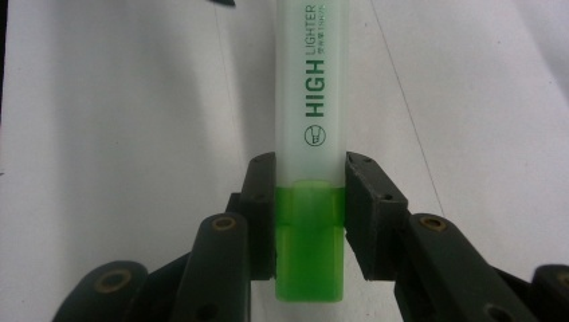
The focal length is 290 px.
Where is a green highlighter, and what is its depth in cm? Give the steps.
Position in the image: (310, 20)
Edge pixels: (277, 150), (344, 151)
Size in the image = √((344 - 277)² + (151 - 150)²) = 67 px
Actual size ≈ 1.9 cm
Distance = focal length · actual size / size in the image = 290 · 1.9 / 67 = 8.2 cm
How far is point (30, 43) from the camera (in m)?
0.151
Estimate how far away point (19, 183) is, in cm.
13.2
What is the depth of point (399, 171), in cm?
14.6
